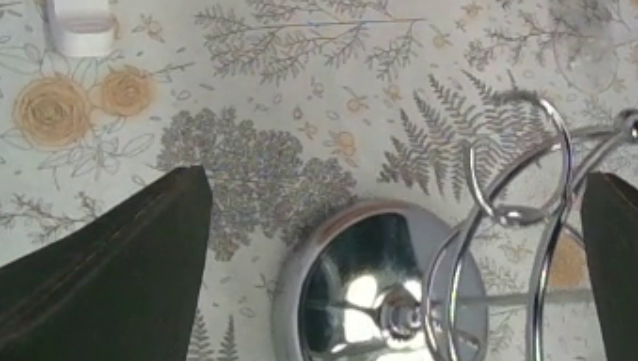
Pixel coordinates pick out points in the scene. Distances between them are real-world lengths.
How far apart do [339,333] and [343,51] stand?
182mm

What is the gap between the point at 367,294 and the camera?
1.661ft

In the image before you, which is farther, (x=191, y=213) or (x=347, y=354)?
(x=347, y=354)

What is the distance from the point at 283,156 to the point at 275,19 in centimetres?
8.9

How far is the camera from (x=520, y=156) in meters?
0.58

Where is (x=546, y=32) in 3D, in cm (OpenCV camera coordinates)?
(18.2, -11.7, 62.2)

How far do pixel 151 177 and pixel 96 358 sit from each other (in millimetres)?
381

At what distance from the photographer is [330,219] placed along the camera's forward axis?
511 millimetres

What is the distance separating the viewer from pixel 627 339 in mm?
120

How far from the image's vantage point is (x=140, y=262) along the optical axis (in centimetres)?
11.6

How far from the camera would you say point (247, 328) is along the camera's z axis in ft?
1.61

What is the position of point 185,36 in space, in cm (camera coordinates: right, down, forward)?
(-8.0, -8.8, 49.5)

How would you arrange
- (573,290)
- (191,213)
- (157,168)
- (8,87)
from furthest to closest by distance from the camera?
1. (573,290)
2. (157,168)
3. (8,87)
4. (191,213)

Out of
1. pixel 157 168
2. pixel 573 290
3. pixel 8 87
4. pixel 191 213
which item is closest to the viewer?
pixel 191 213

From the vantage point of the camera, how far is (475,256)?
56.5cm

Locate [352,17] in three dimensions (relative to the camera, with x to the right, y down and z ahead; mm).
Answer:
(24, -112, 547)

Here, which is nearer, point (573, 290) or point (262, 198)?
point (262, 198)

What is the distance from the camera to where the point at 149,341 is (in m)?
0.12

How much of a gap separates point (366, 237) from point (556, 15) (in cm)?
26.2

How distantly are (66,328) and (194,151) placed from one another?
0.40 m

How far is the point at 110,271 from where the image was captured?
0.343ft

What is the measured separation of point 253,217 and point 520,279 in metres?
0.21

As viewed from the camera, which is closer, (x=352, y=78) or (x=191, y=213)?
(x=191, y=213)
